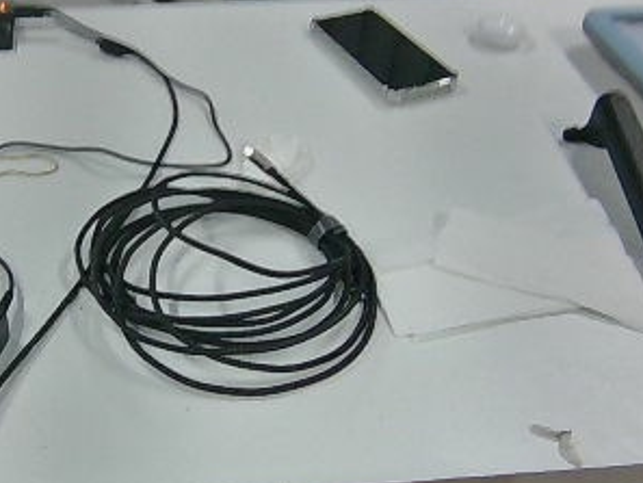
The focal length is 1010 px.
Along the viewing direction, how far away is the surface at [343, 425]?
Estimated at 26.0 inches.
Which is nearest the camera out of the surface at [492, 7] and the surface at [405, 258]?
Closer: the surface at [405, 258]
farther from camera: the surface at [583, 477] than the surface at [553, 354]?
no
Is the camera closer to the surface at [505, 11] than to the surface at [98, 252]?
no
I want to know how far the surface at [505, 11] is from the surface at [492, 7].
Close to 0.6 inches.
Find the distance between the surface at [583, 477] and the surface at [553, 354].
The distance is about 7.2 inches.
